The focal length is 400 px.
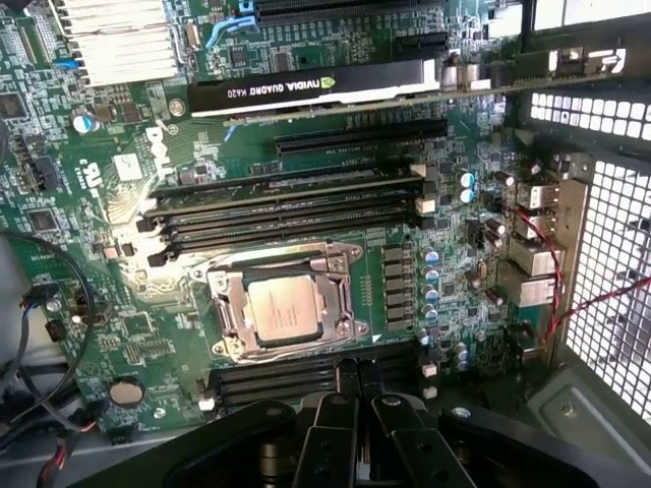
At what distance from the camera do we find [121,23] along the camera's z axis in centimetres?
17.3

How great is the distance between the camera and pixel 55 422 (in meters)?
0.29

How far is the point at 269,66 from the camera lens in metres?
0.20

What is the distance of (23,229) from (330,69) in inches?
7.53

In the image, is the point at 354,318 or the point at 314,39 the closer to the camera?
the point at 314,39

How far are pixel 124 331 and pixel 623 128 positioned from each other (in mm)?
274

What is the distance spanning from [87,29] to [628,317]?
10.92 inches

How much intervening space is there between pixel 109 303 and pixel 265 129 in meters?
0.14

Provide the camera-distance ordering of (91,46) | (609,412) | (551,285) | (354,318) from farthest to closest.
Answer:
(354,318) > (551,285) > (609,412) > (91,46)

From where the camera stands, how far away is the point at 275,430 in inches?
3.68

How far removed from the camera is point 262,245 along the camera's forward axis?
23.4cm

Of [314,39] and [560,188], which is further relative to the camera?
[560,188]

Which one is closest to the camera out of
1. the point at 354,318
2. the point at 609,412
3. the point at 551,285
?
the point at 609,412

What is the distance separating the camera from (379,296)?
9.99 inches

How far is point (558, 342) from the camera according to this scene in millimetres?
241

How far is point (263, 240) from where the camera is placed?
22.7 centimetres

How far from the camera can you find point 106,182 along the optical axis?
210 millimetres

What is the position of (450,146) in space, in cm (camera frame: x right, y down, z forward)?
(6.9, -5.6, 21.9)

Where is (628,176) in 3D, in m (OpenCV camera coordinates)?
(0.133, -0.032, 0.173)

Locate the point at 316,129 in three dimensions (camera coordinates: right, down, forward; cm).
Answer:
(-0.4, -6.2, 20.8)

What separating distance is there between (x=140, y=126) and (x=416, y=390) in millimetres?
238

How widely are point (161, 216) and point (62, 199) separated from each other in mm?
57
